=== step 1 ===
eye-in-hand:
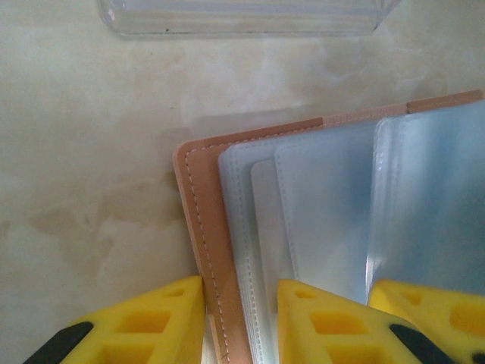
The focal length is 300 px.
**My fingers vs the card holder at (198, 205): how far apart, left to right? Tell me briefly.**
Something like 1.3 cm left.

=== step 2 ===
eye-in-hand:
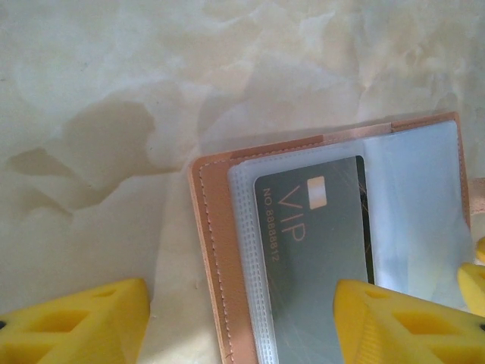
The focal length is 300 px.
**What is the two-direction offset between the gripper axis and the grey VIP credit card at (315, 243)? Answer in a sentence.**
It needs 2.9 cm right and 0.1 cm up.

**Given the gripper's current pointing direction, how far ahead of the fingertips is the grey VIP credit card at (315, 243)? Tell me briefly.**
Still 2.5 cm.

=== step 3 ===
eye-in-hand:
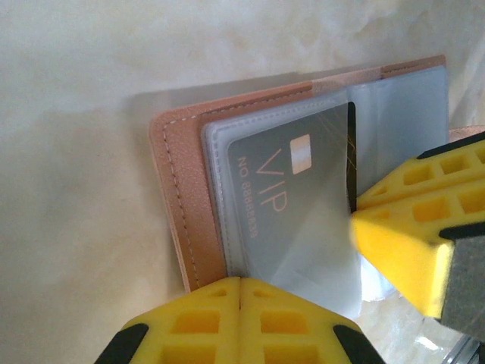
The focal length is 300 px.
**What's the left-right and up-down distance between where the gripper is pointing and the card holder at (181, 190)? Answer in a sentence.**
Jog 1.5 cm left and 3.7 cm up.

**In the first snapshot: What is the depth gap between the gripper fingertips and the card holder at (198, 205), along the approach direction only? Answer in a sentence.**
The card holder at (198, 205) is 0.9 cm ahead.

